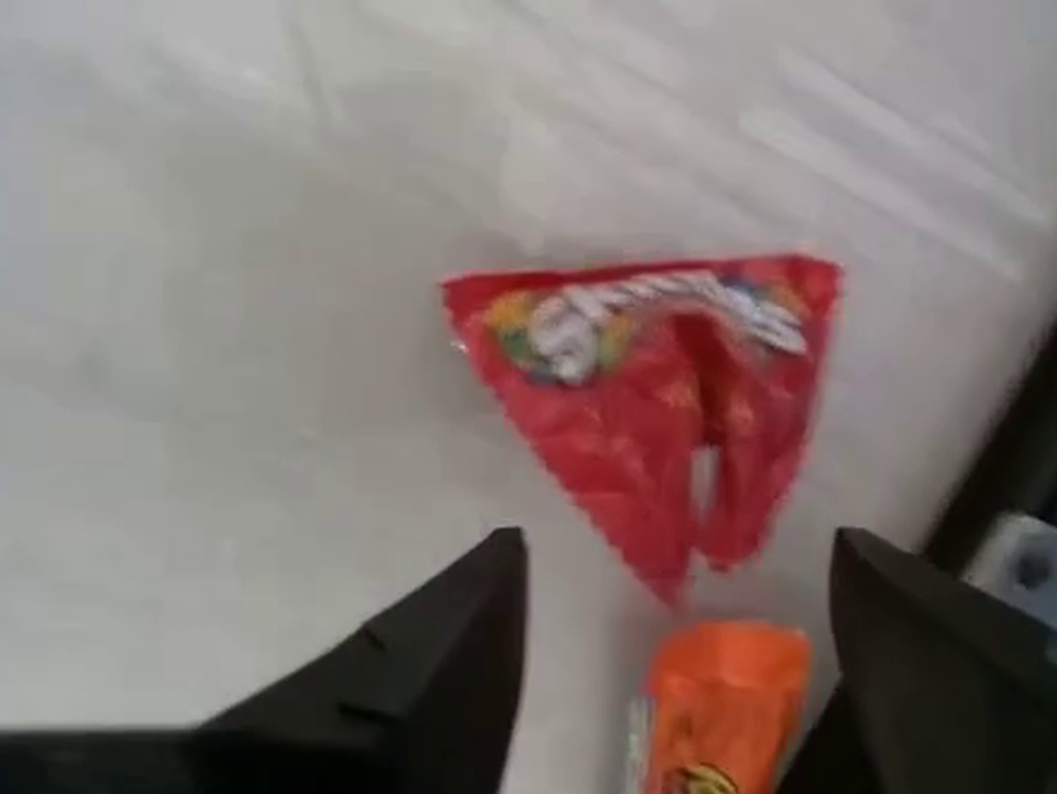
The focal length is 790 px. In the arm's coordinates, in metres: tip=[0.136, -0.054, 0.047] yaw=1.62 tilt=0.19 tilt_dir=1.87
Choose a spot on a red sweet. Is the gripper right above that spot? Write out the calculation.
Red sweet: at (660, 397)
Going straight down, the gripper lands at: (641, 471)
Gap right in the image ≈ 0.004 m
Gap up in the image ≈ 0.014 m
Image right, in the arm's axes = (cos(yaw), sin(yaw)) = (cos(1.62), sin(1.62)) = (-0.049, 0.999)
Image up, in the arm's axes = (-sin(yaw), cos(yaw)) = (-0.999, -0.049)
Move = gap right × image right + gap up × image up = 0.004 × (-0.049, 0.999) + 0.014 × (-0.999, -0.049) = (-0.014, 0.003) m
New position = tip + move = (0.136, -0.054) + (-0.014, 0.003) = (0.122, -0.051) m
Length of the move = √((-0.014)² + 0.003²) = 0.014 m
Lined up (within 0.02 m)? 0.014 < 0.02, so yes
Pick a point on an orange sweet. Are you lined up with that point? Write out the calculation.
Orange sweet: at (713, 768)
Going straight down, the gripper lands at: (641, 471)
Gap right in the image ≈ 0.019 m
Gap up in the image ≈ -0.075 m
Image right, in the arm's axes = (cos(yaw), sin(yaw)) = (cos(1.62), sin(1.62)) = (-0.049, 0.999)
Image up, in the arm's axes = (-sin(yaw), cos(yaw)) = (-0.999, -0.049)
Move = gap right × image right + gap up × image up = 0.019 × (-0.049, 0.999) + (-0.075) × (-0.999, -0.049) = (0.074, 0.023) m
New position = tip + move = (0.136, -0.054) + (0.074, 0.023) = (0.210, -0.031) m
Length of the move = √(0.074² + 0.023²) = 0.077 m
Lined up (within 0.02 m)? 0.077 ≥ 0.02, so no
